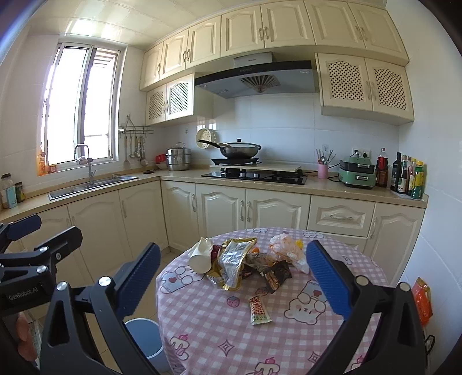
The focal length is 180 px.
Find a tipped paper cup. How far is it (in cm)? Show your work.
Position in the image: (200, 256)
Endpoints: (190, 252), (211, 258)
Size in the image = √((211 − 190)² + (258 − 252)²) = 22 px
Actual size ≈ 5.0 cm
Depth = focal length × actual size ÷ size in the image = 180 × 5.0 ÷ 22 = 40.9 cm
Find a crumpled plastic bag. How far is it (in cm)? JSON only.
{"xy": [284, 247], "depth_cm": 39.1}
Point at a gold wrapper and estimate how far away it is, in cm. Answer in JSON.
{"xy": [234, 259], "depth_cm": 34.2}
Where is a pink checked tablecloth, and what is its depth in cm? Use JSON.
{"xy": [288, 340], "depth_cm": 20.6}
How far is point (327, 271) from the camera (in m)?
0.082
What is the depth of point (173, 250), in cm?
162.9
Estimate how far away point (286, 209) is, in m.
1.025
